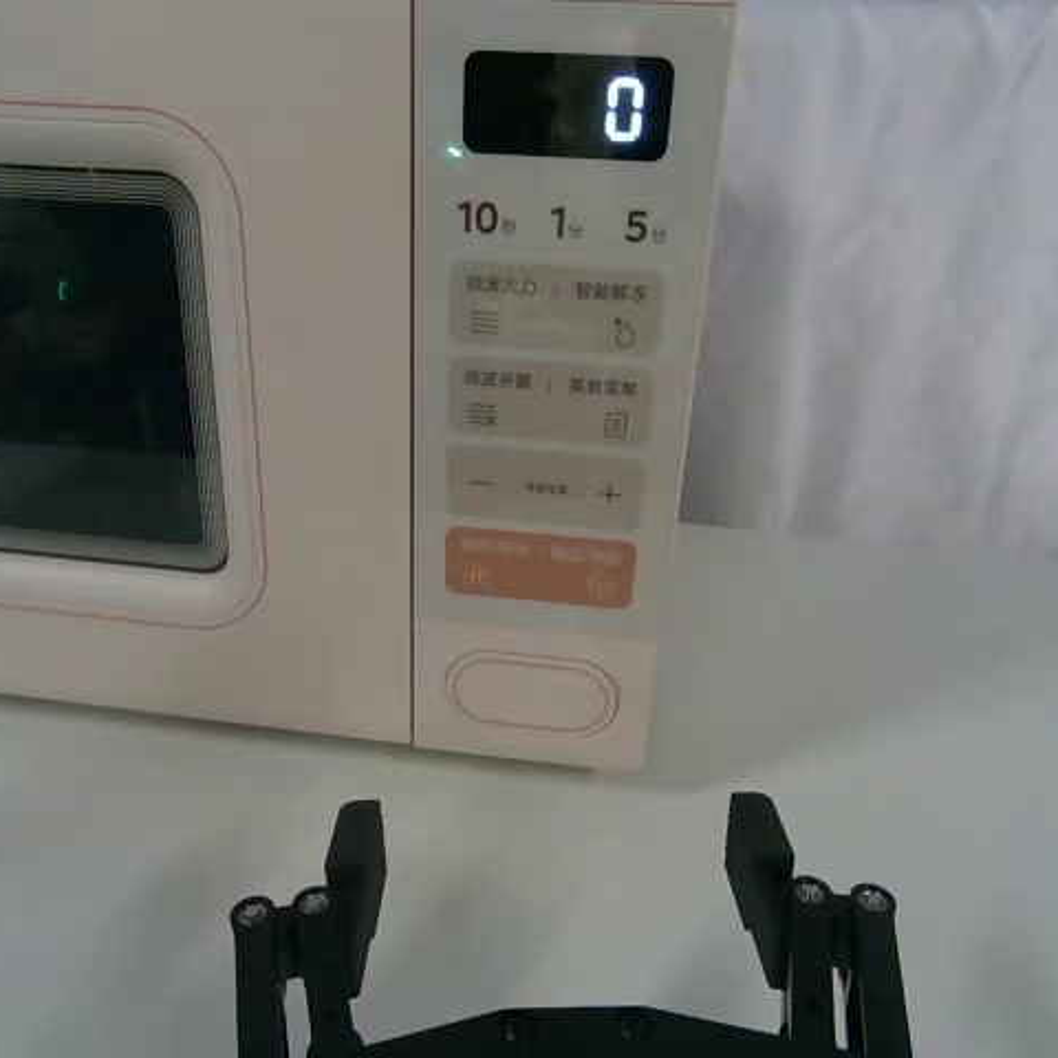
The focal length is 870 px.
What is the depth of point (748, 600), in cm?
45.1
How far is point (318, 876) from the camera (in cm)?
26.7
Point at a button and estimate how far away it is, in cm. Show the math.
Location: (536, 695)
Edges: (448, 682), (617, 701)
Span in the image = √((617 − 448)² + (701 − 682)²) = 170 px
Real span ≈ 5.6 cm
Depth = focal length × real span / span in the image = 870 × 5.6 / 170 = 28.7 cm
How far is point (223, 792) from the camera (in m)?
0.298
